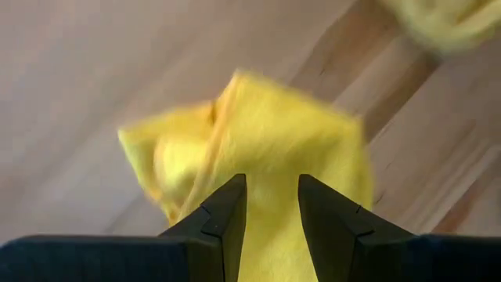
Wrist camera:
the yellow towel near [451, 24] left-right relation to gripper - right
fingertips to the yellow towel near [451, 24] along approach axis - 10.2 centimetres
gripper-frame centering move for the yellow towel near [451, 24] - 13.2 centimetres right, 7.4 centimetres up
